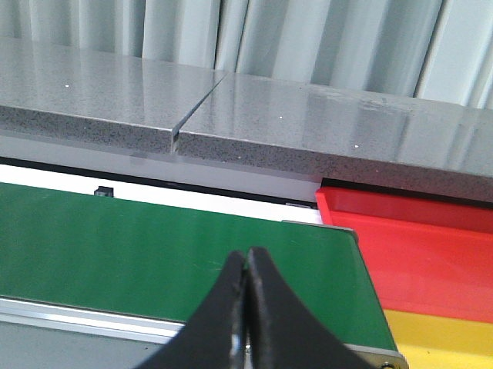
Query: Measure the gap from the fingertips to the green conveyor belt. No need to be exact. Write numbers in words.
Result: Twenty-three centimetres
